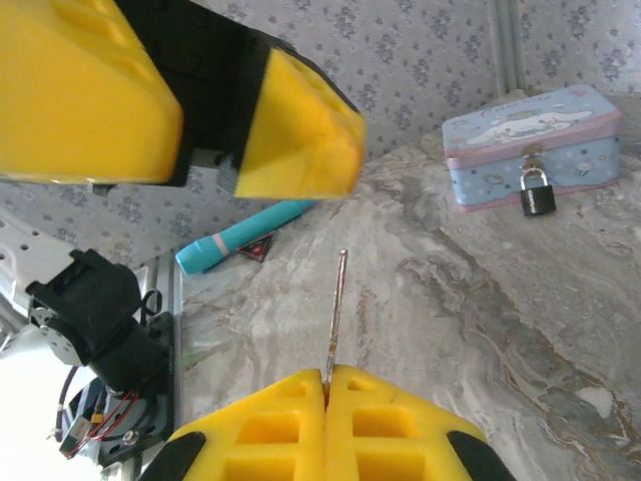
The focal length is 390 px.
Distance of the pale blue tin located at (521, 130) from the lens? 41.8 cm.
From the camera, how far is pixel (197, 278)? 58.9 cm.
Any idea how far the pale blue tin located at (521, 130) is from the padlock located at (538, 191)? 6.8 cm.
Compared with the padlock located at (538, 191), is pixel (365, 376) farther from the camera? No.
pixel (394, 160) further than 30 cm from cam Yes.
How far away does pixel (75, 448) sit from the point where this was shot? 37.8 cm.
